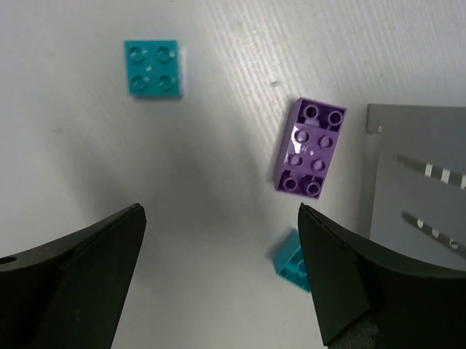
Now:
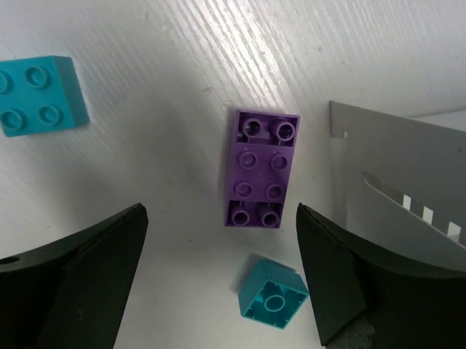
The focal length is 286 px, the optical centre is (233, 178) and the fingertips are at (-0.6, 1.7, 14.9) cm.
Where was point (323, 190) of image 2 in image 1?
[354, 174]
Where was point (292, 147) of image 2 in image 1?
[337, 132]
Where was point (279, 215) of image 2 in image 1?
[321, 187]
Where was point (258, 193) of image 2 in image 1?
[307, 165]
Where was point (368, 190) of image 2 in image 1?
[397, 169]
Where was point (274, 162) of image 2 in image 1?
[322, 142]
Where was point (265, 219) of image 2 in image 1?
[309, 188]
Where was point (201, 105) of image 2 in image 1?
[269, 94]
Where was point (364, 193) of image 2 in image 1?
[393, 171]
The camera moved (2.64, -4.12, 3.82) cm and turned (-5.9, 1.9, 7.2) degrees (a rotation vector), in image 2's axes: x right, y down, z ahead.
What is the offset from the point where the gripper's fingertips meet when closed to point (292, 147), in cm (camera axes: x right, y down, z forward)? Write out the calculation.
Match in image 1: (337, 132)
Lens distortion: small
Corrected for the turn = (337, 132) rotated by (5.9, -1.9, -7.2) degrees = (320, 90)
Shift in y = 90 − 147 = -57 px
Pixels from centre = 90 − 178 = -88 px
Depth = (focal length × move down − pixels from centre × move ahead) ÷ shift = (286 × (-4.12) − (-88) × 3.82) ÷ (-57) = (-1178.32 − (-336.16)) ÷ (-57) = -842.16 ÷ (-57) = 14.8 cm
Right of the camera = (x − centre x) × depth ÷ focal length = (292 − 233) × 14.8 ÷ 286 = 3.1 cm
Down from the camera = (y − centre y) × depth ÷ focal length = (147 − 178) × 14.8 ÷ 286 = -1.6 cm
Offset = (right, down, depth) − fingertips = (3.1, -1.6, 14.8) − (-0.6, 1.7, 14.9) = (3.7, -3.3, -0.1) cm
Between the fingers? no
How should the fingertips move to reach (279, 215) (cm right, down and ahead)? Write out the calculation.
Match in image 1: (321, 187)
Lens distortion: small
Corrected for the turn = (321, 187) rotated by (5.9, -1.9, -7.2) degrees = (310, 147)
Shift in y = 147 − 215 = -68 px
Pixels from centre = 147 − 178 = -31 px
Depth = (focal length × move down − pixels from centre × move ahead) ÷ shift = (286 × (-4.12) − (-31) × 3.82) ÷ (-68) = (-1178.32 − (-118.42)) ÷ (-68) = -1059.9 ÷ (-68) = 15.6 cm
Right of the camera = (x − centre x) × depth ÷ focal length = (279 − 233) × 15.6 ÷ 286 = 2.5 cm
Down from the camera = (y − centre y) × depth ÷ focal length = (215 − 178) × 15.6 ÷ 286 = 2.0 cm
Offset = (right, down, depth) − fingertips = (2.5, 2.0, 15.6) − (-0.6, 1.7, 14.9) = (3.1, 0.3, 0.7) cm
Between the fingers? maybe
